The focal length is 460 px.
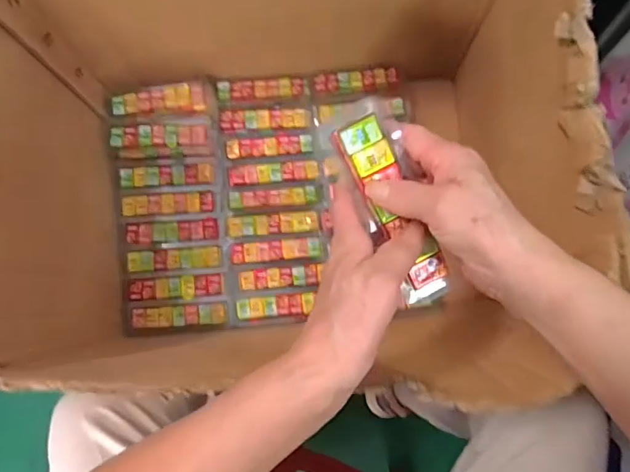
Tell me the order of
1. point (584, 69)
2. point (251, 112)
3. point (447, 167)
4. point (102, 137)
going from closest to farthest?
1. point (447, 167)
2. point (584, 69)
3. point (102, 137)
4. point (251, 112)

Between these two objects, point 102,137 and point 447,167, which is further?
point 102,137

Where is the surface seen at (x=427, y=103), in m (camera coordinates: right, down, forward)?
(0.175, -0.207, 0.722)

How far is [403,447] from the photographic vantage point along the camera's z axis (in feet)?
2.973

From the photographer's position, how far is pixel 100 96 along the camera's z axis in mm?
595

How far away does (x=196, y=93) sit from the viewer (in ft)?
2.035

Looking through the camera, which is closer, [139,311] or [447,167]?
[447,167]

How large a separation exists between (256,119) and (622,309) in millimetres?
519

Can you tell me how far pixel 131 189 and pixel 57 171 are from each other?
5.74 inches

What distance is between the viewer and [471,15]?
1.893ft

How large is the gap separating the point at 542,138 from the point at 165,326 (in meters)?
0.492

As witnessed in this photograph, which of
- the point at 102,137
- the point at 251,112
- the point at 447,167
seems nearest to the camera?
the point at 447,167

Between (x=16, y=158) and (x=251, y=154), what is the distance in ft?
0.972

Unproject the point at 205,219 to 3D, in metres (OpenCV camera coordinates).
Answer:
(-0.148, -0.022, 0.625)

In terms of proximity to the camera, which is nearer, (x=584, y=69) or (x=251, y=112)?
(x=584, y=69)

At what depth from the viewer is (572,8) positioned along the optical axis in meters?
0.383

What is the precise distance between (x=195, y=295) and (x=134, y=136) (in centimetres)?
22.3

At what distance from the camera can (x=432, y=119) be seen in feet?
2.389

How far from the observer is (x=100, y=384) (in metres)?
0.322

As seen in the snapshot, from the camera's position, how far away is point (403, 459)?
3.024 ft

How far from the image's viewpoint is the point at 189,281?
0.614 metres

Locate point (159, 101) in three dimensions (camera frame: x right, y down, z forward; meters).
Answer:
(-0.204, -0.176, 0.608)

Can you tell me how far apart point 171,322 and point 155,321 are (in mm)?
21
